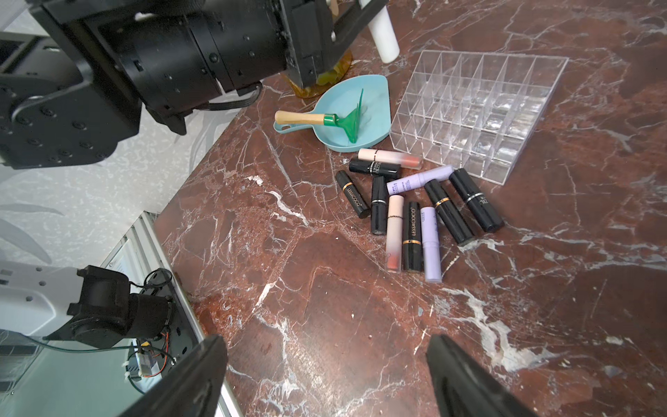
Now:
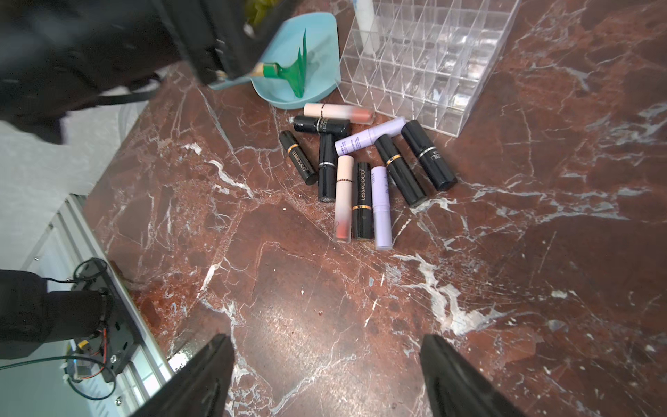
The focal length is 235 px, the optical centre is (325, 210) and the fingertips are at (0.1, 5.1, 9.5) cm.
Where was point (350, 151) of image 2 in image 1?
[401, 191]
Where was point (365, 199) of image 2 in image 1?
[415, 235]
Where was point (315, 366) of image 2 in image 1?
[364, 388]
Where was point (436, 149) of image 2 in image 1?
[483, 195]
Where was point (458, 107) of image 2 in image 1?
[503, 159]
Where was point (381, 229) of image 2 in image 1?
[430, 263]
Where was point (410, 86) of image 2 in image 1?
[457, 139]
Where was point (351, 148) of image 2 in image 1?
[401, 189]
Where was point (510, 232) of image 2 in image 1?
[559, 276]
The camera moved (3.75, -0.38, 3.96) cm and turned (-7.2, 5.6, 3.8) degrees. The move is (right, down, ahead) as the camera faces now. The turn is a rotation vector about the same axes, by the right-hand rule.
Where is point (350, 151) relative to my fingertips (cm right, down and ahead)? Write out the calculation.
In image 1: (401, 191)
Lens distortion: small
With the camera's turn undone = (401, 191) rotated by (7.2, -5.6, -3.8) degrees = (375, 157)
Shift in x = 375 − 350 = 25 px
Pixels from centre = 375 − 325 = 50 px
Depth = (focal length × move right − pixels from centre × move ahead) / shift = (235 × 3.75 − 50 × 3.96) / 25 = (881.25 − 198) / 25 = 683.25 / 25 = 27.3 cm
Right of the camera ≈ 2.9 cm
Down from the camera ≈ -6.4 cm
Offset = (right, down, depth) − fingertips = (2.9, -6.4, 27.3) − (0.1, 5.1, 9.5) = (2.8, -11.5, 17.8) cm
Is that point where the fingertips would close? no
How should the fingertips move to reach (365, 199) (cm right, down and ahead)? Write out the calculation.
In image 1: (415, 235)
Lens distortion: small
With the camera's turn undone = (415, 235) rotated by (7.2, -5.6, -3.8) degrees = (390, 200)
Shift in x = 390 − 365 = 25 px
Pixels from centre = 390 − 325 = 65 px
Depth = (focal length × move right − pixels from centre × move ahead) / shift = (235 × 3.75 − 65 × 3.96) / 25 = (881.25 − 257.4) / 25 = 623.85 / 25 = 25.0 cm
Right of the camera ≈ 4.2 cm
Down from the camera ≈ -1.0 cm
Offset = (right, down, depth) − fingertips = (4.2, -1.0, 25.0) − (0.1, 5.1, 9.5) = (4.1, -6.1, 15.5) cm
Is that point where the fingertips would close? no
